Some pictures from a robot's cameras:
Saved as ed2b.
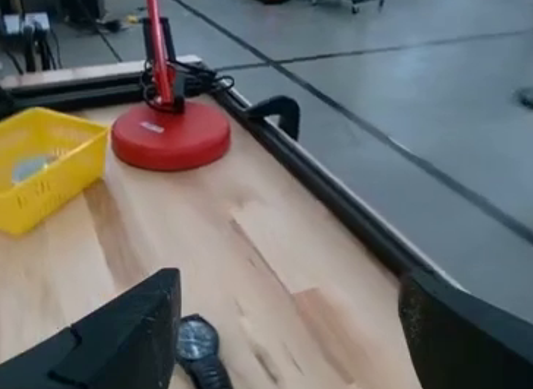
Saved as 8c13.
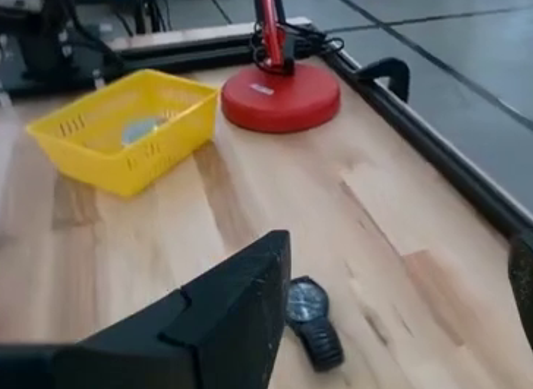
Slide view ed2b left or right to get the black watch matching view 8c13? Right.
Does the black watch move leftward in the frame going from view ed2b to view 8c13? No.
